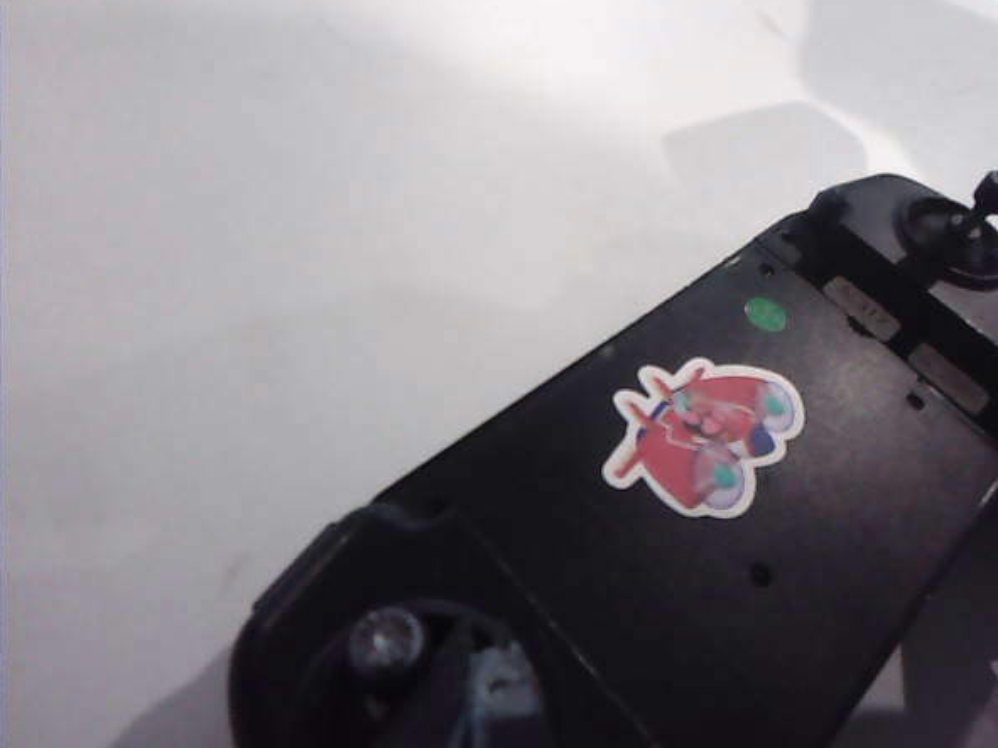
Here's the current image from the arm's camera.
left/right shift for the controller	4.7 centimetres to the right
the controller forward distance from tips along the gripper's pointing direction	5.5 centimetres
